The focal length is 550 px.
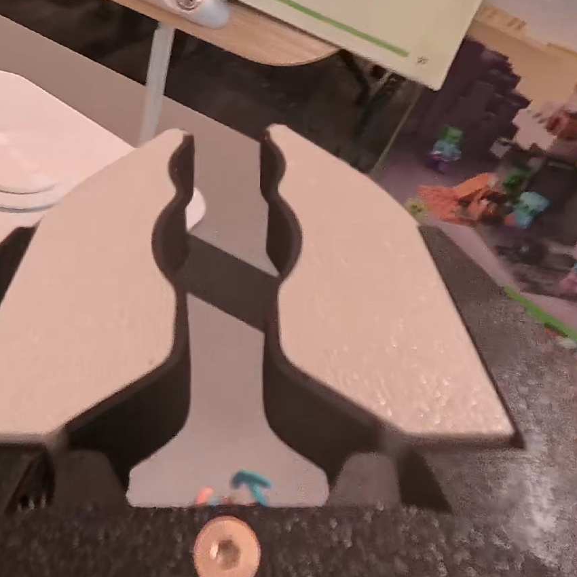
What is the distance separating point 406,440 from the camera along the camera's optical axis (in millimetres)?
70

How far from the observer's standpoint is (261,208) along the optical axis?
413mm

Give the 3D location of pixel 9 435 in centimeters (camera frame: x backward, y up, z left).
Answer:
(-6.5, -1.6, 3.3)

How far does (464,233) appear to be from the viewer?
1.126ft

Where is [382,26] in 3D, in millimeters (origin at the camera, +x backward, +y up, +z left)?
(-219, 111, -40)

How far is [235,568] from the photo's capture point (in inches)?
2.34

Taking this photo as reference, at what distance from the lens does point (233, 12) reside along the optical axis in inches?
8.78

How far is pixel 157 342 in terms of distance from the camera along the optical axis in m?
0.076

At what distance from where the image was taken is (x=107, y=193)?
98 millimetres

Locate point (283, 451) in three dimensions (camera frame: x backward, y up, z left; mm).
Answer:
(-294, -75, 5)

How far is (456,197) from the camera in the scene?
335 millimetres

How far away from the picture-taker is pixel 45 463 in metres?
0.065
